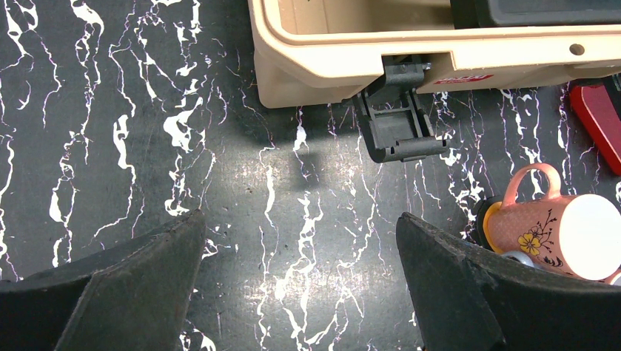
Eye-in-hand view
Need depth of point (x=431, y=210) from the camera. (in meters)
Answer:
0.384 m
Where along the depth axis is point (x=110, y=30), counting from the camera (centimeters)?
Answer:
31.0 cm
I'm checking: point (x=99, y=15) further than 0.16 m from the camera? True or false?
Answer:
true
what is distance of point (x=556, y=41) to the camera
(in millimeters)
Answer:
222 mm
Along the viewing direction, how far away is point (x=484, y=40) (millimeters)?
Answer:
206 mm
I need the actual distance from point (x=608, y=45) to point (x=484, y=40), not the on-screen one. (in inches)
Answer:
4.3 in
